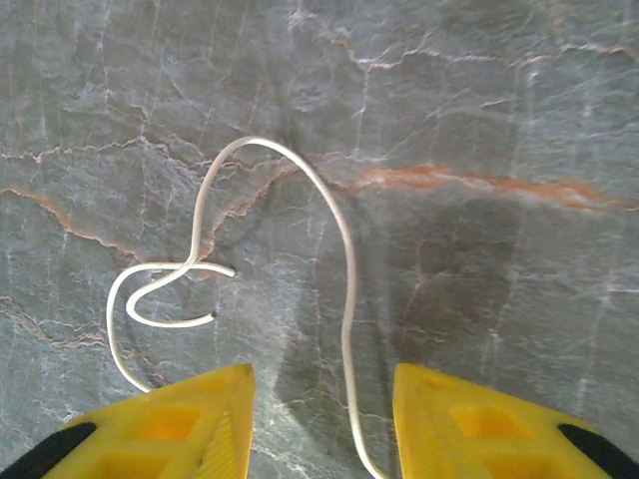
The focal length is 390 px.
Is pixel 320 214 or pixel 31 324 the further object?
pixel 31 324

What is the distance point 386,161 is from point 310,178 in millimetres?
21

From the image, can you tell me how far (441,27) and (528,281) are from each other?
0.210 ft

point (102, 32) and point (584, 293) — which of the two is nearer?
point (584, 293)

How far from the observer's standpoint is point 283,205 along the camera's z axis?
0.108 metres

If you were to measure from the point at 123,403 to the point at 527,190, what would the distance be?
9.4cm

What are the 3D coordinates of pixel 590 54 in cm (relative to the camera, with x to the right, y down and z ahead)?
(5.8, -4.0, 8.4)

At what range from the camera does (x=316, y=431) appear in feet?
0.341

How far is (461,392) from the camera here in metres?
0.074

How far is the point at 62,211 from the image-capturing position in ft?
0.452

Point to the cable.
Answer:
(350, 260)

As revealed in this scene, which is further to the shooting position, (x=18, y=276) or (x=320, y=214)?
(x=18, y=276)

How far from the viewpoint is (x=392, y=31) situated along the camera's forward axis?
99 mm

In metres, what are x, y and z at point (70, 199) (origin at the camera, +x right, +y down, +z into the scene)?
(-0.089, -0.013, 0.136)

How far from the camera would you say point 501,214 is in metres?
0.089

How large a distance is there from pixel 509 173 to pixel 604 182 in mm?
19

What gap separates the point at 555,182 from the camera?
0.086m

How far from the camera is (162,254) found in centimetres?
12.2
